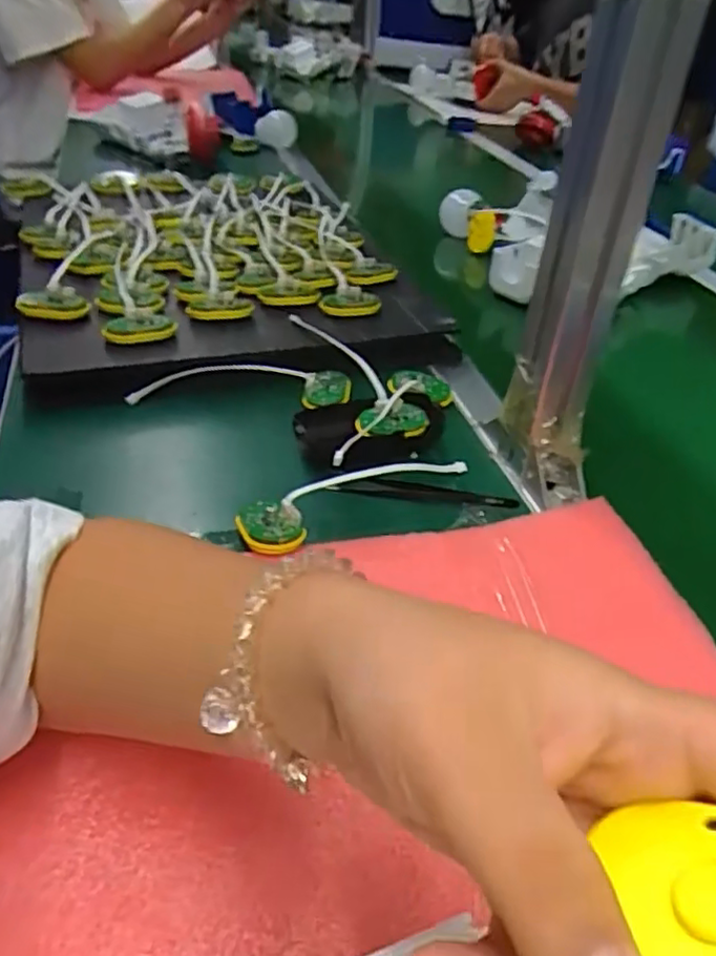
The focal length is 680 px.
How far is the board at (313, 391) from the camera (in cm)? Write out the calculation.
Opposite edges: (129, 393), (351, 396)
Physical span ≈ 17.9 cm
Span in pixels = √((351 − 129)² + (396 − 393)²) = 222 px
Distance = focal length × physical span ÷ span in pixels = 680 × 17.9 ÷ 222 = 54.8 cm
